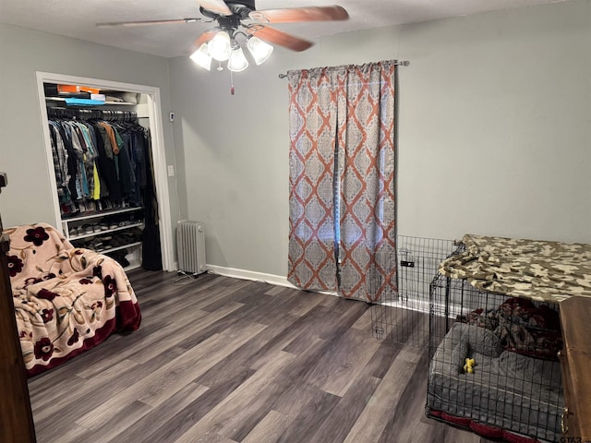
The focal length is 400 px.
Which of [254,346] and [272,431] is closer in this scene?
[272,431]

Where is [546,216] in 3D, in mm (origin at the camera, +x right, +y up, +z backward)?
(1883, 38, -3014)

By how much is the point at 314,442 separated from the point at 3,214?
2.95m

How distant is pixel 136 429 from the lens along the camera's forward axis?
2154mm

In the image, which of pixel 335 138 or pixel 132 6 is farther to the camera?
pixel 335 138

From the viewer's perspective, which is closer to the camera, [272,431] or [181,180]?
[272,431]

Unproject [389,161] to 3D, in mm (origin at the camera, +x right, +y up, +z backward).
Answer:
(817, 527, -3498)

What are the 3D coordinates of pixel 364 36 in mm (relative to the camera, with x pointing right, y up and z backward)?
(597, 1608, -3484)

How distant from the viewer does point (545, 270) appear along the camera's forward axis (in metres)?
2.29

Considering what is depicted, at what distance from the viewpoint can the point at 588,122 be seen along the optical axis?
280 cm

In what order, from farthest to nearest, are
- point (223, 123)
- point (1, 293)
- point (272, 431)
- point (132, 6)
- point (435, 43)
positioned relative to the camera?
point (223, 123) > point (435, 43) > point (132, 6) > point (272, 431) > point (1, 293)

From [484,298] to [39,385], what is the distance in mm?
3324

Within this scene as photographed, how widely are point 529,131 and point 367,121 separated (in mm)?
1244

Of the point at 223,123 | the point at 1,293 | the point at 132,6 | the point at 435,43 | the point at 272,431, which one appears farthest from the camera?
the point at 223,123

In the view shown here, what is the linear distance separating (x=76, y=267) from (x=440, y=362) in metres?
2.84

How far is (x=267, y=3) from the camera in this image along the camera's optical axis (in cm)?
278

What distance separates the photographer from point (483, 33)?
3049 mm

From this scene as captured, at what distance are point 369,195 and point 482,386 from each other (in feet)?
6.15

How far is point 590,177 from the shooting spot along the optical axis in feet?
9.33

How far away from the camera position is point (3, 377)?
102 cm

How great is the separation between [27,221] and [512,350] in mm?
3748

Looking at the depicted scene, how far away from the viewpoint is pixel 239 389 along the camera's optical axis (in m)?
2.50

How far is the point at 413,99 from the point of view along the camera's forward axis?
3.38 meters
